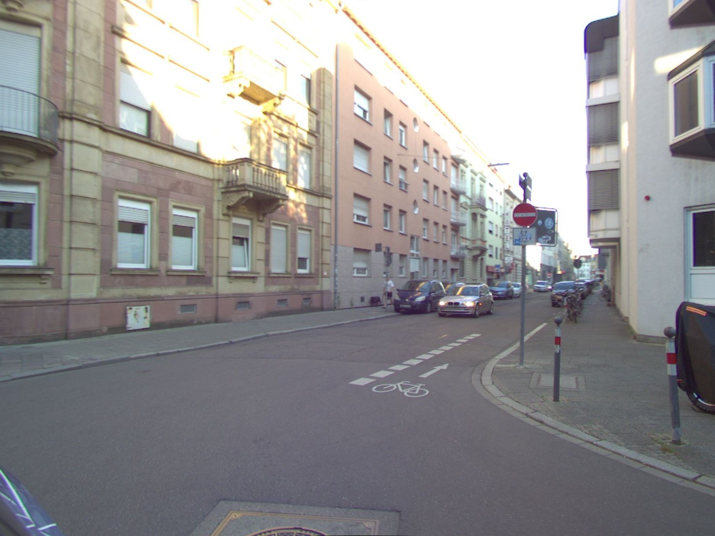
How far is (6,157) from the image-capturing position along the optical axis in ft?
31.1

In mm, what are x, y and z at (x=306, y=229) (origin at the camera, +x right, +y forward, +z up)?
(-2161, 19119, 1606)

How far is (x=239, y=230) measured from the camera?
15.6 m

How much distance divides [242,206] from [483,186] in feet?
122

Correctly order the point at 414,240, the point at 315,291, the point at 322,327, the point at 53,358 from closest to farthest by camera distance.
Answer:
the point at 53,358, the point at 322,327, the point at 315,291, the point at 414,240

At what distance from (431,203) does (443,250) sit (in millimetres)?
4343

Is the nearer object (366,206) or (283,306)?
(283,306)

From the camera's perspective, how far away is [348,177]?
2216 cm

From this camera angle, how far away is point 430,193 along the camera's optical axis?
32.7 meters

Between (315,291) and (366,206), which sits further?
(366,206)

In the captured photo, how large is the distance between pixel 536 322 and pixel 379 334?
882 centimetres

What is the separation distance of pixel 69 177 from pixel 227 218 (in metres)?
4.99

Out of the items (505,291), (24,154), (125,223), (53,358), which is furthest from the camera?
(505,291)

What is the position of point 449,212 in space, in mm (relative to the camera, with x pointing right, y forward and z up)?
(7567, 36582, 4416)

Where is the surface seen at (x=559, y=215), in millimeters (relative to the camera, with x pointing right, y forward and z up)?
(3671, 8051, 922)

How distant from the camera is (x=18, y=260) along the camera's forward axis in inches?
399

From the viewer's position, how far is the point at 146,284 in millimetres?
12463

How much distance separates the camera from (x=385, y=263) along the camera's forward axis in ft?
71.6

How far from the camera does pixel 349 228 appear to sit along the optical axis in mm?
22119

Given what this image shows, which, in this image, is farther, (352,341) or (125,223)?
(125,223)

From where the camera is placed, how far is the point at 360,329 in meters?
14.4

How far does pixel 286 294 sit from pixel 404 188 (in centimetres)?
1388

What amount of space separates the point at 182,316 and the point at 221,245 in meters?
2.63
